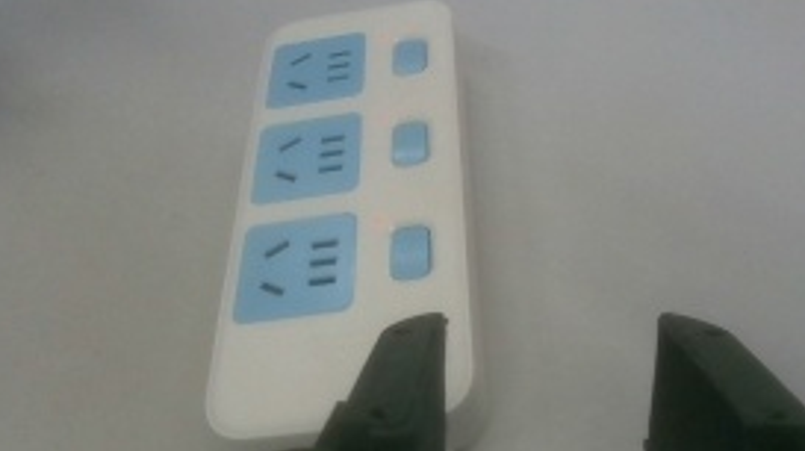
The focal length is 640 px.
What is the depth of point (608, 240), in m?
0.209
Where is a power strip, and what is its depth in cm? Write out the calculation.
Position in the image: (343, 213)
Edge pixels: (234, 227), (466, 209)
Apparent size = √((466 - 234)² + (227 - 209)²) = 233 px
Actual size ≈ 7.0 cm
Distance = focal length × actual size / apparent size = 640 × 7.0 / 233 = 19.2 cm
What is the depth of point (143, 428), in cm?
19.6
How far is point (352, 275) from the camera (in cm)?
17.8
